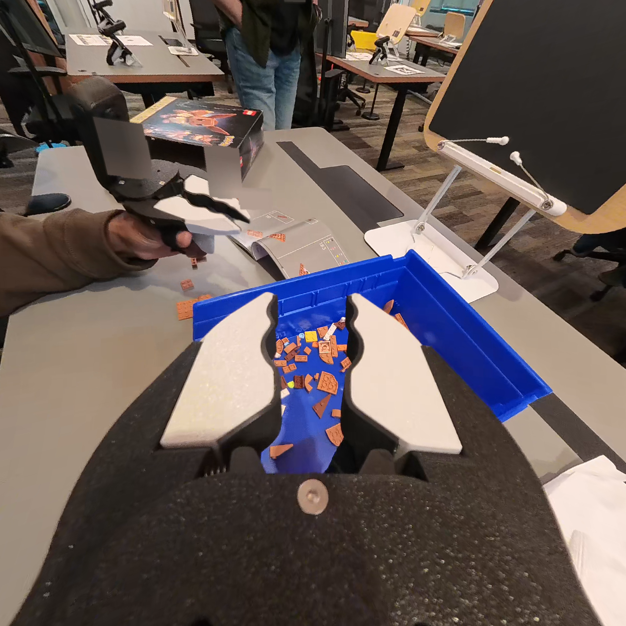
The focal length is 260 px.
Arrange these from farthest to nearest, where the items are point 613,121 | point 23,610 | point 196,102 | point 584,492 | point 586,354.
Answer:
point 196,102 → point 586,354 → point 613,121 → point 584,492 → point 23,610

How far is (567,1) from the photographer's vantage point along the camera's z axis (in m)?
0.305

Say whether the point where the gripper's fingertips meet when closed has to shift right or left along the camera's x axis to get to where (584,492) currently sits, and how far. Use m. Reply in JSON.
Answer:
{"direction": "right", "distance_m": 0.266}

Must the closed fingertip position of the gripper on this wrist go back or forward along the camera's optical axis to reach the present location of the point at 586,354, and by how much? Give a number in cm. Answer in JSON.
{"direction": "forward", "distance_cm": 25.4}

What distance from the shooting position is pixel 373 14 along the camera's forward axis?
3773 mm

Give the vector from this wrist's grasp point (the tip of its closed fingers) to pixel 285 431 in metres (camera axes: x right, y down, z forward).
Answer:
(-0.031, 0.139, 0.146)

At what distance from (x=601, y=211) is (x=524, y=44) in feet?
0.783

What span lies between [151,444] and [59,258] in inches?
16.49

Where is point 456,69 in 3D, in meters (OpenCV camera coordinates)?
(0.224, -0.380, 0.409)

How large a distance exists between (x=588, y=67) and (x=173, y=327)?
0.590m

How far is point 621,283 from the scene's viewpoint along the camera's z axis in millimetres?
1577

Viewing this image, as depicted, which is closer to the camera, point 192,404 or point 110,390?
point 192,404

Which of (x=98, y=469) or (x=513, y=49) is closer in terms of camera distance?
(x=98, y=469)

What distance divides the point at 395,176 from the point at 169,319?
273.5 cm

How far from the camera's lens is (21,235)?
0.325 metres

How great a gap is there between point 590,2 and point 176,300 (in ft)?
2.012

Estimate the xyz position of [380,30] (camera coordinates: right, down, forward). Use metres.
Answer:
(0.592, -2.477, 2.300)

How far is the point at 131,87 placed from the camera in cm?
141.3

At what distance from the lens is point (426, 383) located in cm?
7.9

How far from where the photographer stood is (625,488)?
26.5 cm

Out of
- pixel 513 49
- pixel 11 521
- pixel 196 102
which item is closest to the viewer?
pixel 11 521

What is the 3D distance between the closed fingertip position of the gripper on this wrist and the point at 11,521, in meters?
0.335

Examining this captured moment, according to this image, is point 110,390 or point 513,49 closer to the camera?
point 110,390

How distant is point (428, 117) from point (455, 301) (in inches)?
14.33

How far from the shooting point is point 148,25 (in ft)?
15.286

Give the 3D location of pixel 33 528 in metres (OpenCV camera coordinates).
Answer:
(-0.242, 0.186, 0.227)

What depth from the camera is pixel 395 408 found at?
72 mm
